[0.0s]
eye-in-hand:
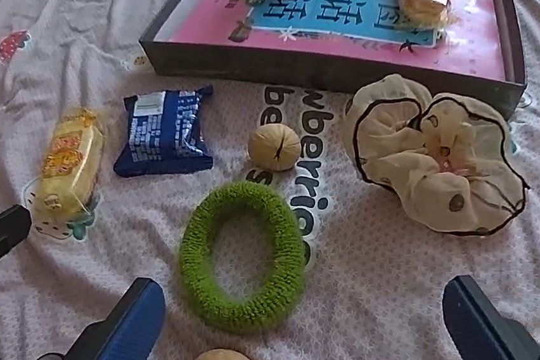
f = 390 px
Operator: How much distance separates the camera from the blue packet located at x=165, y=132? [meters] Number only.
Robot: 0.254
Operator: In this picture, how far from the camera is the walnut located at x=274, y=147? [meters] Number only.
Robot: 0.233
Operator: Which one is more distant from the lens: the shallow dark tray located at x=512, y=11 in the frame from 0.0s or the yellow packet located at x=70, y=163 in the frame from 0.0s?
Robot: shallow dark tray
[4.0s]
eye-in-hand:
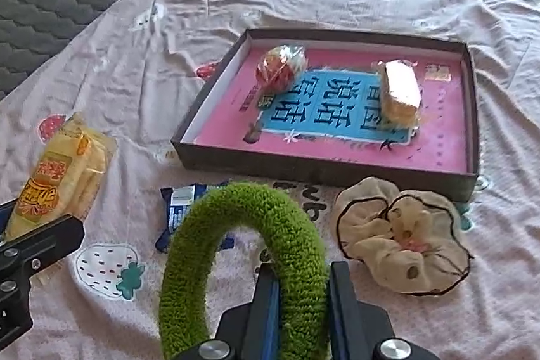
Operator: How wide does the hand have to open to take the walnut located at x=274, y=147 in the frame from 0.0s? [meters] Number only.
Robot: 0.033
